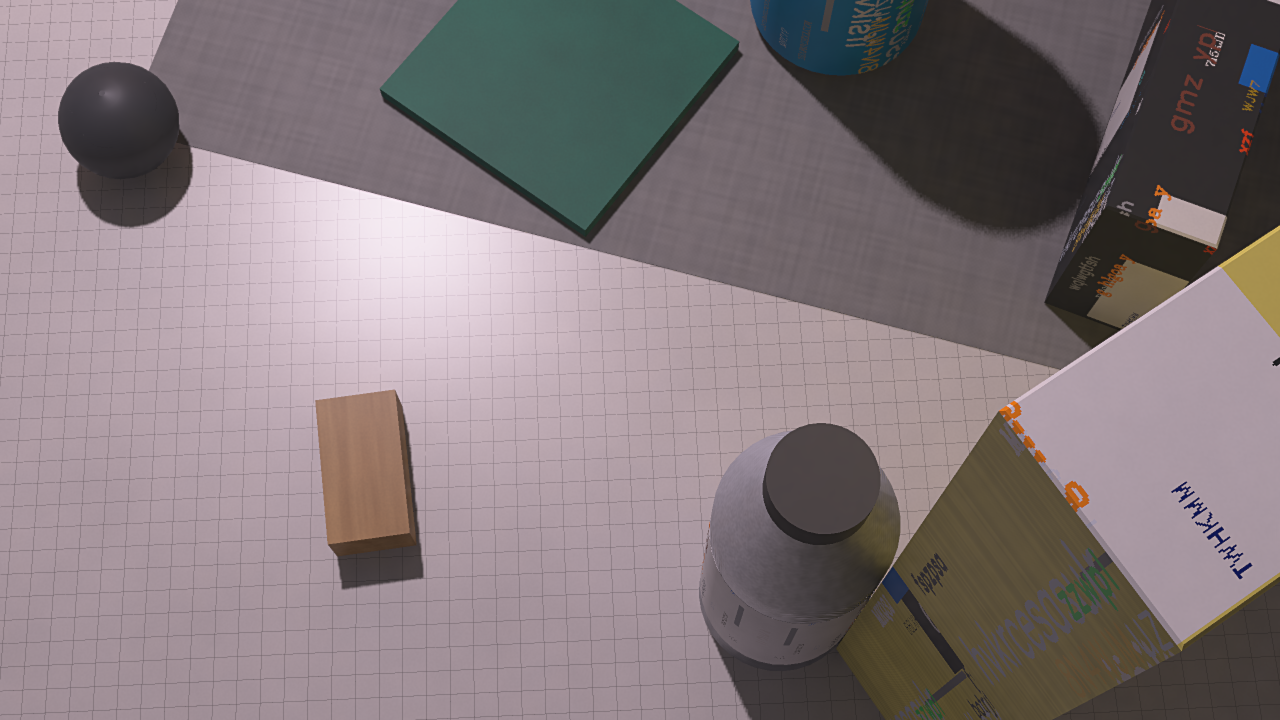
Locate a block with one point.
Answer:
(365, 473)

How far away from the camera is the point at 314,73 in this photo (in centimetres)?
65.2

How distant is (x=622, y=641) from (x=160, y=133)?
247 mm

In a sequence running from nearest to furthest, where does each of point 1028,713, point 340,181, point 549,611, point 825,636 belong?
point 1028,713, point 825,636, point 549,611, point 340,181

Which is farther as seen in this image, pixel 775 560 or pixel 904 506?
pixel 904 506

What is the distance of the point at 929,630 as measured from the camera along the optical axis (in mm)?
454

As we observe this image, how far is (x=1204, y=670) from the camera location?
579 millimetres

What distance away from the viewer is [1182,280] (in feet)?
1.85

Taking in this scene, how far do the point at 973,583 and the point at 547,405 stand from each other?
245 millimetres

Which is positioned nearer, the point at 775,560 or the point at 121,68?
the point at 775,560

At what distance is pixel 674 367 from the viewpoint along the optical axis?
61.4 cm

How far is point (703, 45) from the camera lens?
0.65 m

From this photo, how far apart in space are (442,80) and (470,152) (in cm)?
3.2

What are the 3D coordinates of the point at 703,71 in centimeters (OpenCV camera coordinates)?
(2.4, -11.0, 64.6)

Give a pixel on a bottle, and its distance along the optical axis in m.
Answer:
(796, 545), 0.456 m

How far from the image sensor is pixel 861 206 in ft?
2.08

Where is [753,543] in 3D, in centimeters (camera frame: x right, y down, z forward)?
(3.1, 5.1, 46.7)

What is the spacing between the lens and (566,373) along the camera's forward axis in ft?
2.01

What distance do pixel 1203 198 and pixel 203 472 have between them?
353 millimetres
